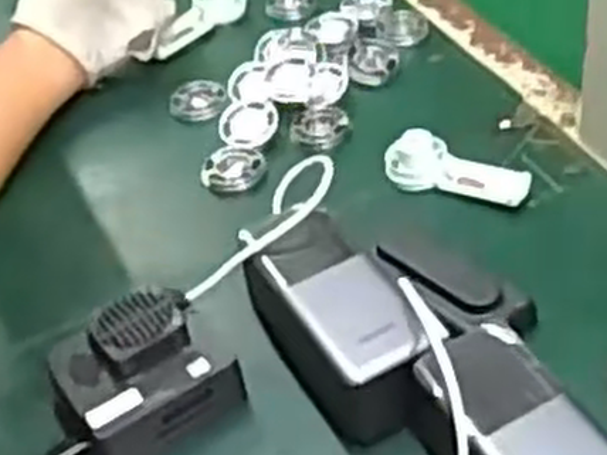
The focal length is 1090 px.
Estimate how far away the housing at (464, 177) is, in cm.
68.0
